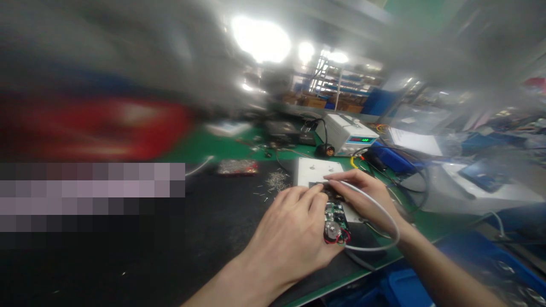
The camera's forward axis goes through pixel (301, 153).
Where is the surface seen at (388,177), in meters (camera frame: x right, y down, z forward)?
(0.313, 0.115, 0.479)

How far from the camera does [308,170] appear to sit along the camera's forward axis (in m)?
0.33

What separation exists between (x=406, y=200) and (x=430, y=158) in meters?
0.30

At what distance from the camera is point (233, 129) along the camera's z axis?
522 millimetres

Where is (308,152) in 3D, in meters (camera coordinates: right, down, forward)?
(0.027, -0.007, 0.527)

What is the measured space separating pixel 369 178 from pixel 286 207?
0.15 m

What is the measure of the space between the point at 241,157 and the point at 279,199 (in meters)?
0.27

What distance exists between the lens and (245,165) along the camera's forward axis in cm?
37.3

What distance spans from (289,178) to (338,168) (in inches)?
5.60

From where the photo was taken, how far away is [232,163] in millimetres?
372

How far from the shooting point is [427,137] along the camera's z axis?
0.64 metres

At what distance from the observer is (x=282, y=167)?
16.57 inches

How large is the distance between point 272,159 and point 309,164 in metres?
0.15

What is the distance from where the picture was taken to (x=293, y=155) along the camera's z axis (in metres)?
0.48

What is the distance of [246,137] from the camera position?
512mm

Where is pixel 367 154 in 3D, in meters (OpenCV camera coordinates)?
(0.284, 0.005, 0.573)

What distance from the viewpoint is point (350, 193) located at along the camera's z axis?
0.23 meters
